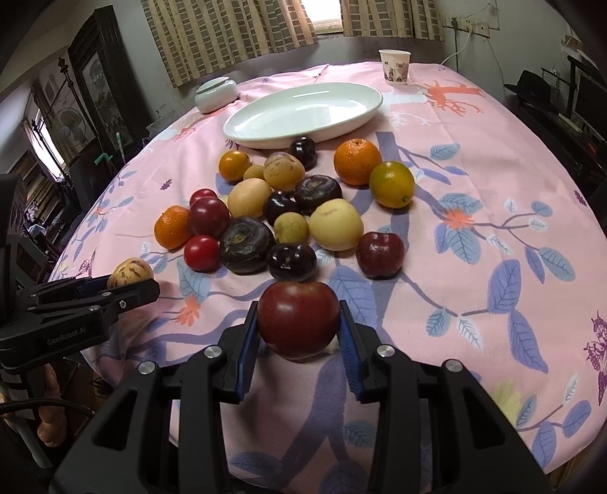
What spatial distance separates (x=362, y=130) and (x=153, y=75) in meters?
1.73

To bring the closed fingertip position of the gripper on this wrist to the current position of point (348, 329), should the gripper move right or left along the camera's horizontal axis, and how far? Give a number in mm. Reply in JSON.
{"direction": "right", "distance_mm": 19}

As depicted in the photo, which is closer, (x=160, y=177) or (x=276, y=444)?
(x=276, y=444)

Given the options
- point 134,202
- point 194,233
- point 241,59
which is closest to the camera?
point 194,233

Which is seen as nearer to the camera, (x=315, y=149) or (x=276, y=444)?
(x=276, y=444)

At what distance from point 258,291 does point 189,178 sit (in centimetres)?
24.3

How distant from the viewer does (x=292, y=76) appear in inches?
23.49

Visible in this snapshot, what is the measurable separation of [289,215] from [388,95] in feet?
1.18

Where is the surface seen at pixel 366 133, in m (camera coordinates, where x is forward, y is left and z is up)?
(0.273, -0.087, 0.151)

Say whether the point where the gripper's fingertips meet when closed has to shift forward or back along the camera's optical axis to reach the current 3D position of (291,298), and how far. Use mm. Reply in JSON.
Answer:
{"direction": "back", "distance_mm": 30}

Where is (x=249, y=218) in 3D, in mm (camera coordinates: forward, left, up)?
(185, 41, 24)

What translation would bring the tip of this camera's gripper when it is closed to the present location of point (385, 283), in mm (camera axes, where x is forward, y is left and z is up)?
(14, -54, 14)

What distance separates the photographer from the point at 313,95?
0.38 m

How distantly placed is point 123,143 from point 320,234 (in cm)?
194.5

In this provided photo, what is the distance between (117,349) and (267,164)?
21.8 cm

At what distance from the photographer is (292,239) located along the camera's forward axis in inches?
6.58

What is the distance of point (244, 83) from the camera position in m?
0.71

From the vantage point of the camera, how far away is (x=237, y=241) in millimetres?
173

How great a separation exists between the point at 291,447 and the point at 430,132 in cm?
34.1

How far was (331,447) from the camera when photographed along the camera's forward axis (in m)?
0.08

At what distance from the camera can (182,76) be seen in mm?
1013

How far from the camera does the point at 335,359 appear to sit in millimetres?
110

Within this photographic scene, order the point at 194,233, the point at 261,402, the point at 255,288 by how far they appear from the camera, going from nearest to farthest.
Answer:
1. the point at 261,402
2. the point at 255,288
3. the point at 194,233

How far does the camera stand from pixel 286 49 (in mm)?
826

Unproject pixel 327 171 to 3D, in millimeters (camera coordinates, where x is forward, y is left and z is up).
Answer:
(237, -29, 80)

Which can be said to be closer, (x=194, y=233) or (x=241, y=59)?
(x=194, y=233)

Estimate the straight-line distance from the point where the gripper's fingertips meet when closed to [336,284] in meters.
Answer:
0.04
